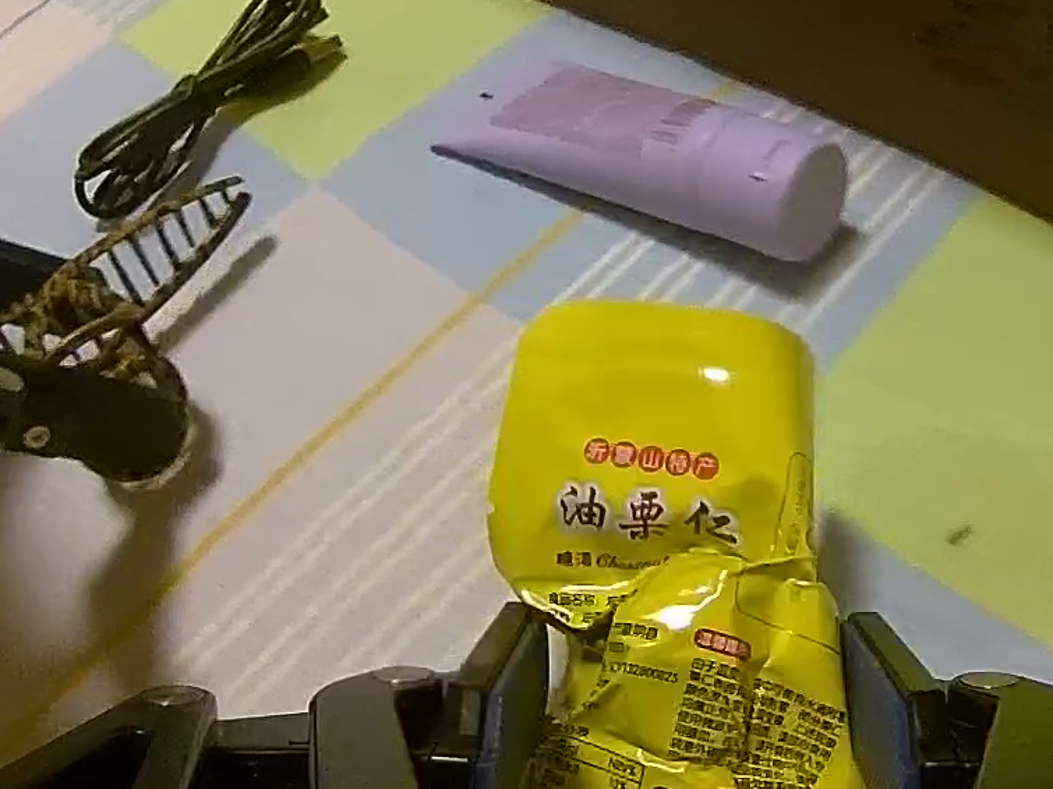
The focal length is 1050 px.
(1) Suppose the purple tube at pixel <698, 163> and the yellow snack packet at pixel <691, 786> were shifted, keeping their distances from the camera, so it looked straight through both. Which would be in front, the purple tube at pixel <698, 163> or the yellow snack packet at pixel <691, 786>?
Solution: The yellow snack packet
(2) If the yellow snack packet at pixel <691, 786> were moved to exactly where the purple tube at pixel <698, 163> is, would it look smaller in the photo?
Solution: Yes
